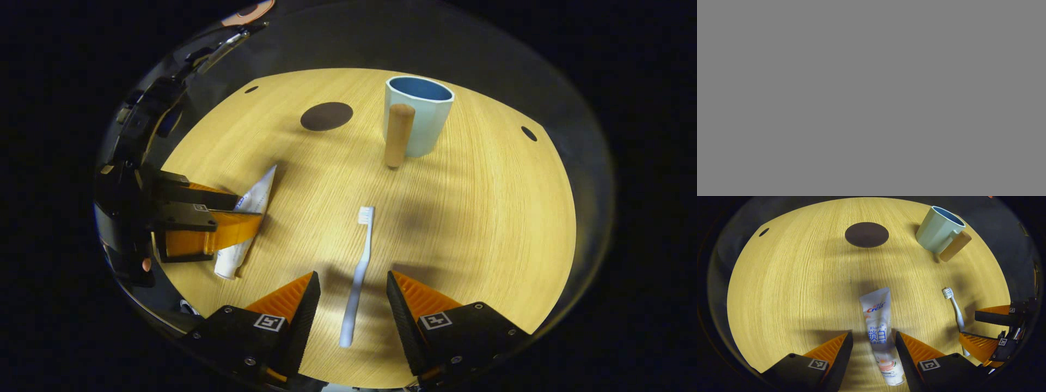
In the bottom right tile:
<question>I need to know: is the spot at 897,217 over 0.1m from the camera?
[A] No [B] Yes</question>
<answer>B</answer>
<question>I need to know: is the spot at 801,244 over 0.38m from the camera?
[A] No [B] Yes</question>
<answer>A</answer>
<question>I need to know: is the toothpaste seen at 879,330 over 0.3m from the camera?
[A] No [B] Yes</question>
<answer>A</answer>
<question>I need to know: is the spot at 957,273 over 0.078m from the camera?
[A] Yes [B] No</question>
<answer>A</answer>
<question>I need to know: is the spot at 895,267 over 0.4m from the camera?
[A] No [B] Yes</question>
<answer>A</answer>
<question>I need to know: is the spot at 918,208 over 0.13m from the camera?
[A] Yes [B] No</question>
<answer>A</answer>
